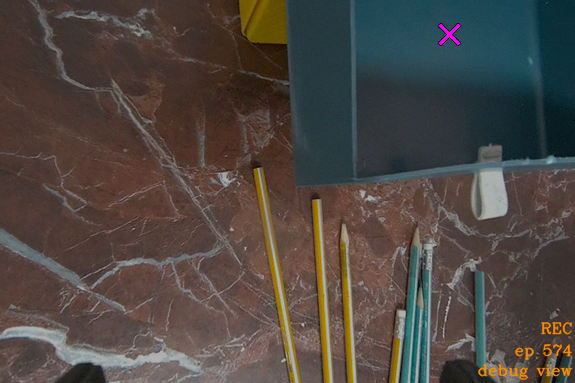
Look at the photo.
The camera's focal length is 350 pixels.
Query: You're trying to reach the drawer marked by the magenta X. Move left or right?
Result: Right.
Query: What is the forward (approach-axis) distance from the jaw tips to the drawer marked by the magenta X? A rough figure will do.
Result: 163 mm.
